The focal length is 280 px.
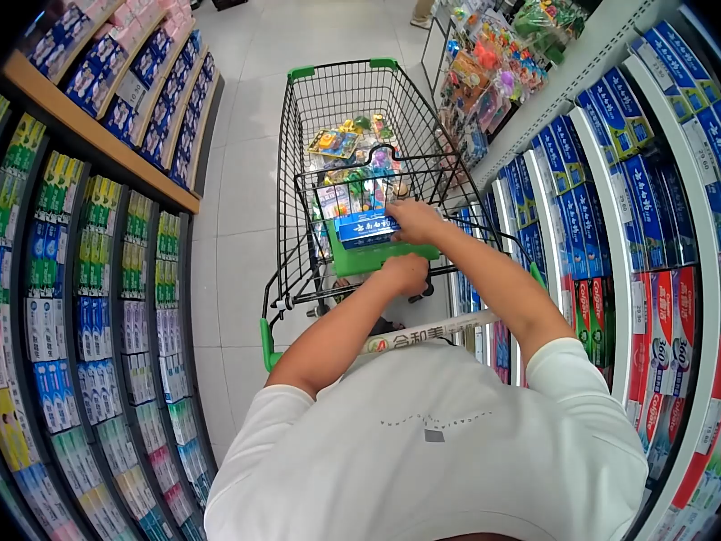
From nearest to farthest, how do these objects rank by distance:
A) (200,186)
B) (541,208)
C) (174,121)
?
1. (541,208)
2. (174,121)
3. (200,186)

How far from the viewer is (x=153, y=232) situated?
3.430 ft

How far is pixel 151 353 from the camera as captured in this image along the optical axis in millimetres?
982

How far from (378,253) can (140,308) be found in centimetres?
110.0

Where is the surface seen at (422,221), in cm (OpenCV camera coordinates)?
(10.6, -8.5, 46.3)

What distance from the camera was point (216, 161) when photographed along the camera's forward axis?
1.452 metres

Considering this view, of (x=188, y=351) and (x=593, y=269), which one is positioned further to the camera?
(x=188, y=351)

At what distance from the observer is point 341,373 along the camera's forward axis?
0.374 m

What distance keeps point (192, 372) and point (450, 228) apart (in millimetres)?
1498

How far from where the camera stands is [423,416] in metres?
0.235

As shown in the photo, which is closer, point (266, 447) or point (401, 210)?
point (266, 447)

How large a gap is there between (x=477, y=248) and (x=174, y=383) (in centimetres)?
145.3

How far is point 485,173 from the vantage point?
923 mm

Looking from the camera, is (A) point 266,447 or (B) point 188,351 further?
(B) point 188,351

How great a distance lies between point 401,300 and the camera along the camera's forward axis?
131.6cm

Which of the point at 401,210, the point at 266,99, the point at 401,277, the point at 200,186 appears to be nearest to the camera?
the point at 401,277

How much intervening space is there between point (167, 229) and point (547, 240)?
5.173ft

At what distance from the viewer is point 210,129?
4.680ft

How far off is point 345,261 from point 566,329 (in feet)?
1.618

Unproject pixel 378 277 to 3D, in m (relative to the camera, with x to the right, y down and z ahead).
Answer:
(0.027, 0.011, 0.428)

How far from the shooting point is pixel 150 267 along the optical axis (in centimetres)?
102.8

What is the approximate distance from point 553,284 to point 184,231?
1.648 metres

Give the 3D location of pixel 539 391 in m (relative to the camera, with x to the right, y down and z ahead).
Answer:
(0.188, 0.125, 0.225)
